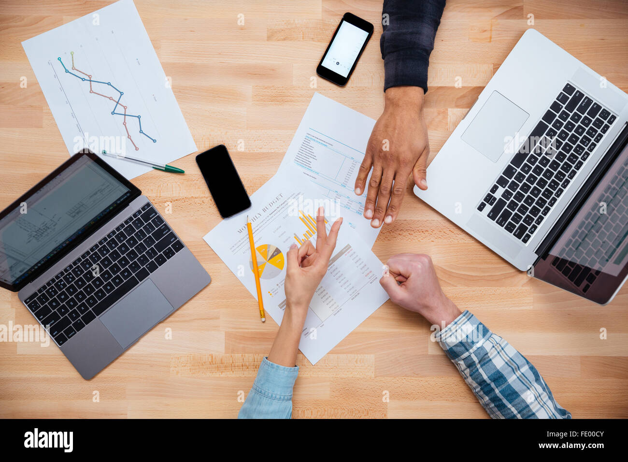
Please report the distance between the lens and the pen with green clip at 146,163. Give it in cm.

84.5 cm

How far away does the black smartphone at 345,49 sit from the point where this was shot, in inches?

33.3 in

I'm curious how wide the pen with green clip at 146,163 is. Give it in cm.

0.9 cm

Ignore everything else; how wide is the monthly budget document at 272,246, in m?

0.239 m

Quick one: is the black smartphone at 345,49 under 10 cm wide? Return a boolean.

True

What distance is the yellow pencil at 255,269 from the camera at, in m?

0.843 m

